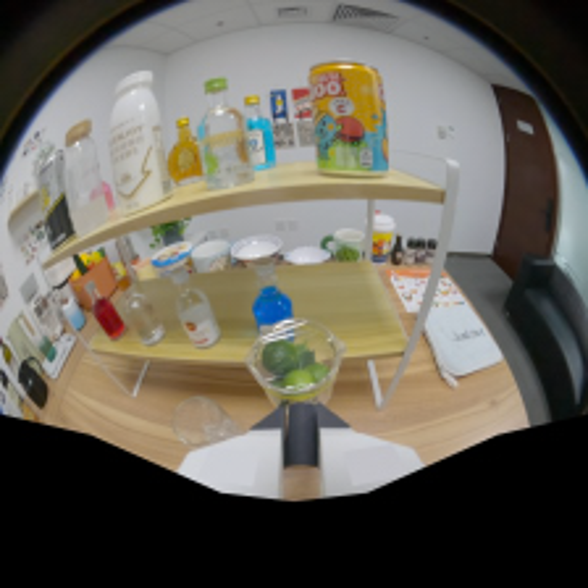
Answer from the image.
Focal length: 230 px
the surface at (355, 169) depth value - 13.2 centimetres
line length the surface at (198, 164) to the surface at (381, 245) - 53.1 centimetres
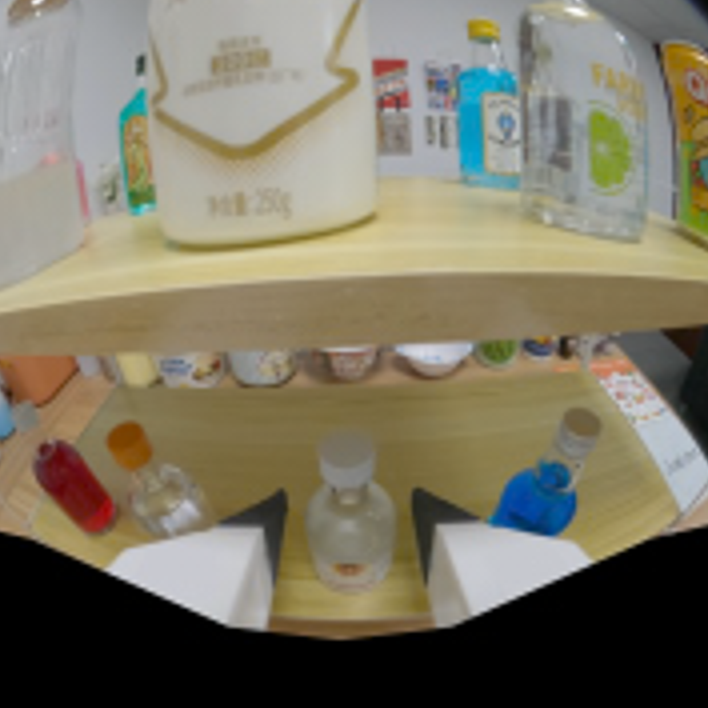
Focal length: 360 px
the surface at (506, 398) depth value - 27.4 centimetres
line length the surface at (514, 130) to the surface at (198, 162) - 14.6 centimetres
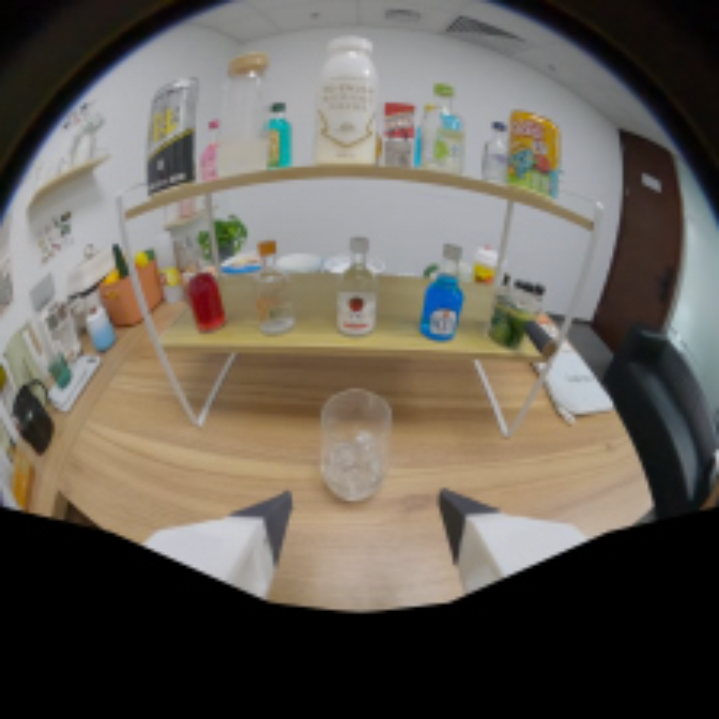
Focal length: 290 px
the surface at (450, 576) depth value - 22.6 centimetres
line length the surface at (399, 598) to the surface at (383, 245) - 208.0 centimetres
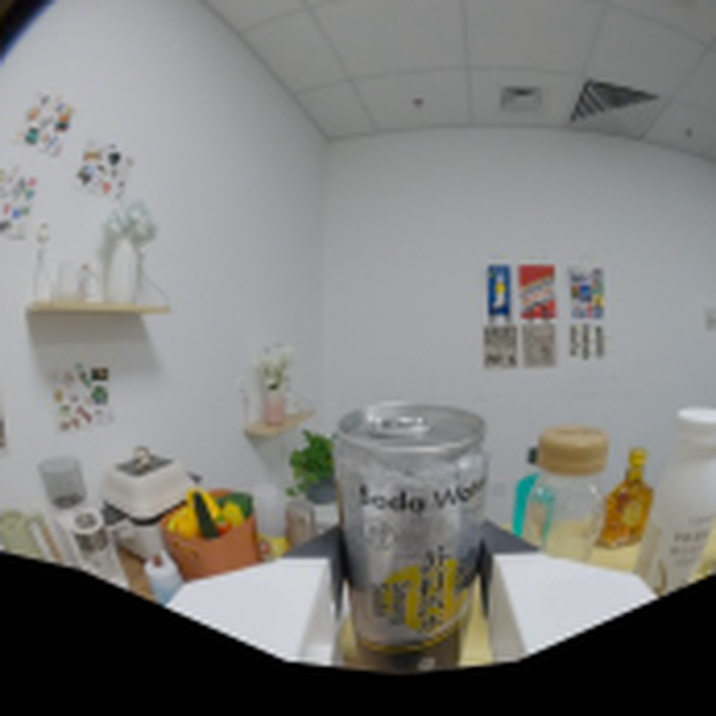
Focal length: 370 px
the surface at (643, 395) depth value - 159.7 centimetres
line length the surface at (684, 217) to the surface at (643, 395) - 121.2 centimetres
